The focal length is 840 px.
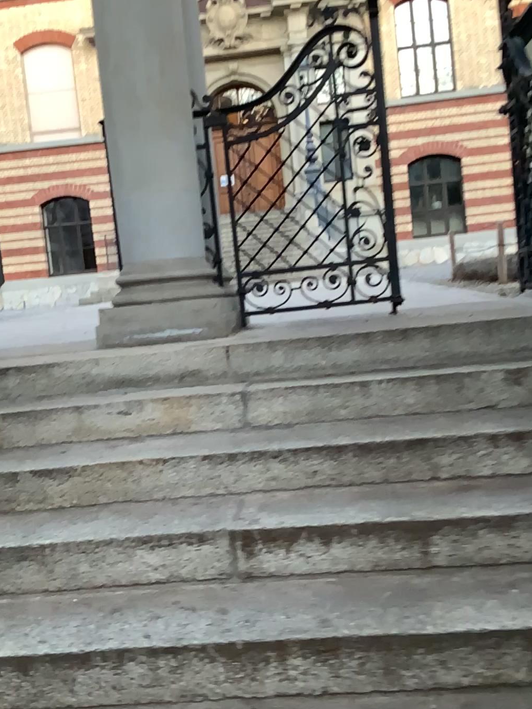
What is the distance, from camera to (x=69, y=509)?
94.5 inches

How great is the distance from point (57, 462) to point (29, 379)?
67 centimetres

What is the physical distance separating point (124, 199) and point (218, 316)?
25.7 inches

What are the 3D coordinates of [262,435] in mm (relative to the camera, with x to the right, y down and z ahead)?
(-13, 252, 2618)

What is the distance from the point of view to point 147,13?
11.5 feet

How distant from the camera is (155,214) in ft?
11.9

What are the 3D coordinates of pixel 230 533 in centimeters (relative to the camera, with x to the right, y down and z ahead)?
(-9, 47, 220)

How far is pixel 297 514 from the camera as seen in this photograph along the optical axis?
2227mm

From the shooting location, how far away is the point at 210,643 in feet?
6.08

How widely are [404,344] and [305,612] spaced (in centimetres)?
137

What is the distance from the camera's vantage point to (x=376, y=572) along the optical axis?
2.07 meters

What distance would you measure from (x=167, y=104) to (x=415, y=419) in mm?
1841

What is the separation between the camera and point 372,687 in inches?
71.0

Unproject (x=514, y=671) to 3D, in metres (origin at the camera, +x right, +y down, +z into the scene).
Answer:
(0.52, 0.67, 1.79)

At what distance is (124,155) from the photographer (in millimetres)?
3544

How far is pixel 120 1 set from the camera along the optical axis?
3.55 metres

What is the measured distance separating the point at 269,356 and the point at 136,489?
895 mm

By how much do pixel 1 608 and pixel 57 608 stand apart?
0.50 ft
